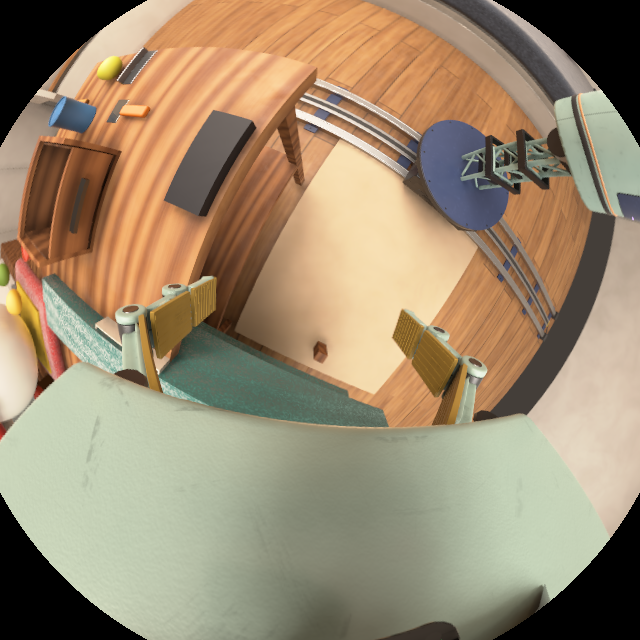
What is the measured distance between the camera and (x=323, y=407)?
438 mm

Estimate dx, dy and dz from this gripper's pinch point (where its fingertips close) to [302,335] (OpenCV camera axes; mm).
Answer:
(-77, 89, 898)

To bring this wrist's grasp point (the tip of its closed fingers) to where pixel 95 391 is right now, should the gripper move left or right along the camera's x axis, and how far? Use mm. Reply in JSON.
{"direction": "left", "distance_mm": 28}

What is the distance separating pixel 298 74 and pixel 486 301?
142.5 centimetres

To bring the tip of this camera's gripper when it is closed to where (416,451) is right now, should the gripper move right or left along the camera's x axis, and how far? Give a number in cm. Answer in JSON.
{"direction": "right", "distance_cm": 2.6}

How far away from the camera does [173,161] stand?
19.1 centimetres

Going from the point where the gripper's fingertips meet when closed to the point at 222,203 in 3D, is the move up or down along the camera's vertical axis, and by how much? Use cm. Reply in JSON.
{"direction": "up", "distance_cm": 13.5}

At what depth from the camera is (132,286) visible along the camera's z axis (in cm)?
25.3

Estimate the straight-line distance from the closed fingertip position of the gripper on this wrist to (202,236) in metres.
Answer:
0.172

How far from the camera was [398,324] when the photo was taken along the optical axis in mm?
203

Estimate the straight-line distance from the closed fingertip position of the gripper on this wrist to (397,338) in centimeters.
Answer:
9.0

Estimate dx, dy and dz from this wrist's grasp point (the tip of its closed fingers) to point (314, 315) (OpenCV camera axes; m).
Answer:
(-0.016, -0.011, 0.859)

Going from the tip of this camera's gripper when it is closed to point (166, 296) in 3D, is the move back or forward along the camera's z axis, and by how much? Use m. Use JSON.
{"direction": "back", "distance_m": 0.073}

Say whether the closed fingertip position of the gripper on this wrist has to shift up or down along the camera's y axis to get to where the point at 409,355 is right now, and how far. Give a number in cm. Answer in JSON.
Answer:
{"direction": "down", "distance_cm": 4.1}

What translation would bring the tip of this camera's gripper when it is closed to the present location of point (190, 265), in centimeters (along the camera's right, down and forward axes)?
(-16.1, -6.1, 5.0)

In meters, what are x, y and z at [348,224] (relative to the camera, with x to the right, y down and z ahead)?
(0.126, -0.421, 0.899)

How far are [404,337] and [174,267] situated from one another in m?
0.296

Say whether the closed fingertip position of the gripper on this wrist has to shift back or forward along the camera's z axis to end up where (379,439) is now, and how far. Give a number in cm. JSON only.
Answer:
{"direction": "back", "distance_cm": 16.9}

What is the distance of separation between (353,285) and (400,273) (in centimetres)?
24.0

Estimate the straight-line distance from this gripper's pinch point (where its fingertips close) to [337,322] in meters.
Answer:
0.883
